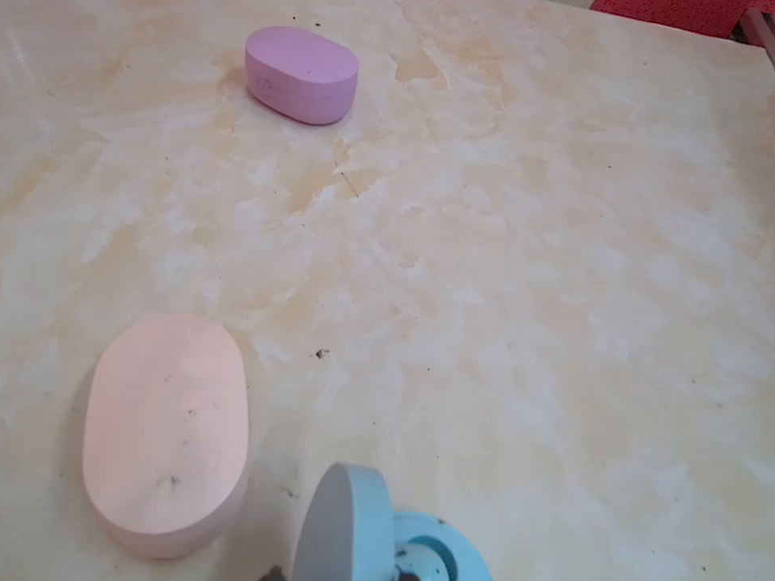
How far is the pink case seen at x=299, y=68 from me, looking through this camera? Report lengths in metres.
about 0.26 metres
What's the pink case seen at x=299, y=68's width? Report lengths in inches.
about 2 inches
